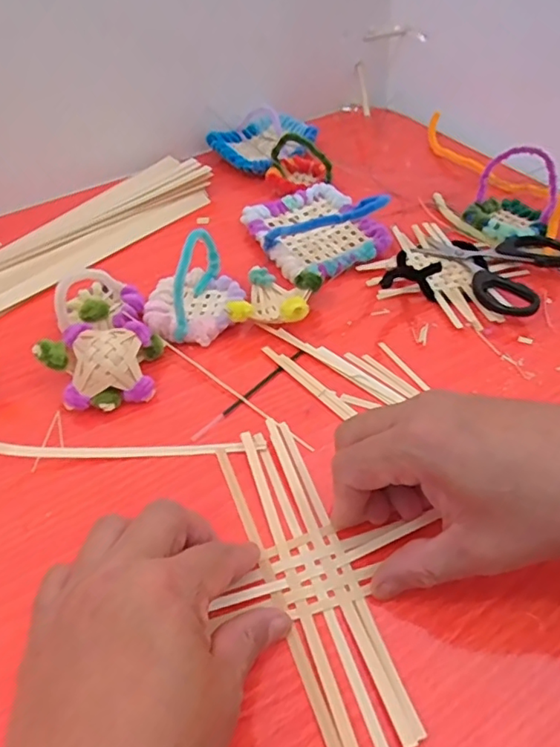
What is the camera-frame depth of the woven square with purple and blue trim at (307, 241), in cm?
44.4
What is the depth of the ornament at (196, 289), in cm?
38.6
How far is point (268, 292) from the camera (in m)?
0.378
